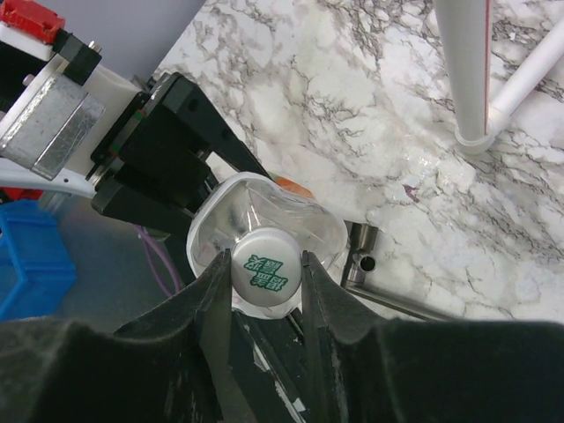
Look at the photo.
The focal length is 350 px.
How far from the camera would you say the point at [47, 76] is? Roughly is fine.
14 centimetres

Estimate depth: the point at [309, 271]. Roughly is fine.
12 centimetres

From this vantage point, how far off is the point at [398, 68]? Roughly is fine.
43 centimetres

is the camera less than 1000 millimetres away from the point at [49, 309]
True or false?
true

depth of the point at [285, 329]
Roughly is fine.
47 centimetres

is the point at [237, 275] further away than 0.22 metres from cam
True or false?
false

